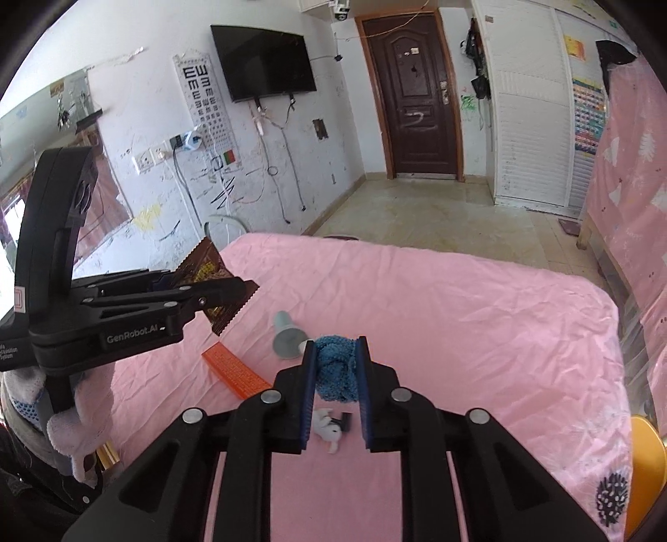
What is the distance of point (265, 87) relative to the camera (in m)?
1.199

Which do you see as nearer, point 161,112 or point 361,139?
point 161,112

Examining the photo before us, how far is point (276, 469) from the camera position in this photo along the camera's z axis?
14.2 centimetres

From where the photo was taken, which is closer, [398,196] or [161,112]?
[161,112]

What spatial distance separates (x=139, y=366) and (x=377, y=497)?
30.1 cm

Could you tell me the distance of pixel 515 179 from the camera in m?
1.665

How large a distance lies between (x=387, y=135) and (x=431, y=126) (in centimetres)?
50.3

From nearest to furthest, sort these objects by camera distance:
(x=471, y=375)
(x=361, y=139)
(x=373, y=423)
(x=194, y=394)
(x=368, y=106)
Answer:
(x=373, y=423) → (x=471, y=375) → (x=194, y=394) → (x=368, y=106) → (x=361, y=139)

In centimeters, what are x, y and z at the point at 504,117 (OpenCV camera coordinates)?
(134.3, -132.4, 137.3)

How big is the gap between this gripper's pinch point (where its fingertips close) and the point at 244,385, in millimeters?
97

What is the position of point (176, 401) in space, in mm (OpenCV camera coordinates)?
(-156, 115, 197)

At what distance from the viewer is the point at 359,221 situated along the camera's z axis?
6.805 feet

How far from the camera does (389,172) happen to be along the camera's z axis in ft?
8.835

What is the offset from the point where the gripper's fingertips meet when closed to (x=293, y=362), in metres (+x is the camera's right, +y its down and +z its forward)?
(-0.038, 0.032, 0.090)

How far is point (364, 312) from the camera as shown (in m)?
0.249

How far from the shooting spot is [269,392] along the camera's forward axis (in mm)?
78

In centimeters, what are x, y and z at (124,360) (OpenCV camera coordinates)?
(-29.1, 10.5, 25.3)

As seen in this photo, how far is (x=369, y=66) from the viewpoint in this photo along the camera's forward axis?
1.938 m

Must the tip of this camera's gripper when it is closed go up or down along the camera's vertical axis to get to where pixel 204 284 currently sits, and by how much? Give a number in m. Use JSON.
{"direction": "up", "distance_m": 0.037}

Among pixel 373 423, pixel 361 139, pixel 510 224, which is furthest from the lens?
pixel 361 139

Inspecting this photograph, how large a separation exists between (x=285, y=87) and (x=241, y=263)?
1637 millimetres

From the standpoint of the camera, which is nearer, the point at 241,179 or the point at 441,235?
the point at 241,179

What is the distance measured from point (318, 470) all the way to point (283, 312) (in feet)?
0.501

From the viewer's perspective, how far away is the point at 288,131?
1553 mm

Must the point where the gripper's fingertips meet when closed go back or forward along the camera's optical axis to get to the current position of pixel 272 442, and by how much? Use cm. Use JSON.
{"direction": "back", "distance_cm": 6.6}

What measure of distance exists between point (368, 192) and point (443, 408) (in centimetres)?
260.2

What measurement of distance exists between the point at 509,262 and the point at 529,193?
2.208m
